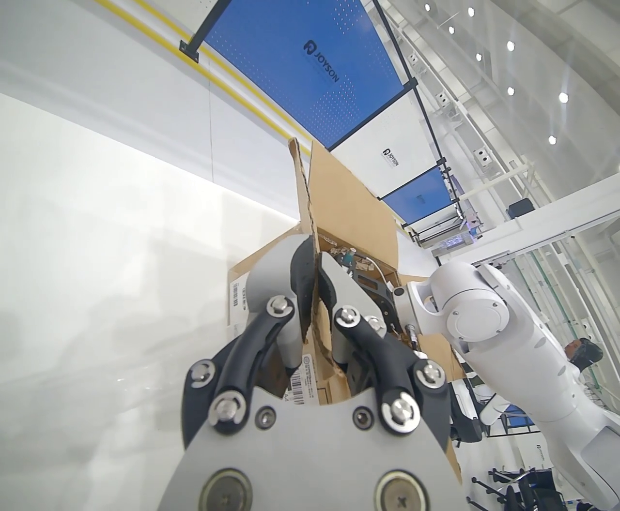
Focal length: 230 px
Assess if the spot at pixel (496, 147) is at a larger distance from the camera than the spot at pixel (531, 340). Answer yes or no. yes
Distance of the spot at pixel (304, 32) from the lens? 150.9 cm
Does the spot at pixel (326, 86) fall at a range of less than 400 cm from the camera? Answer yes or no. yes
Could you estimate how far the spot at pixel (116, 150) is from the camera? 29.5 cm
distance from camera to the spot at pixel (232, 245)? 39.1 cm
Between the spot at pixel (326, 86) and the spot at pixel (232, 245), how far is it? 205.5 cm
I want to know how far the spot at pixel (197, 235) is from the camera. 34.5 cm
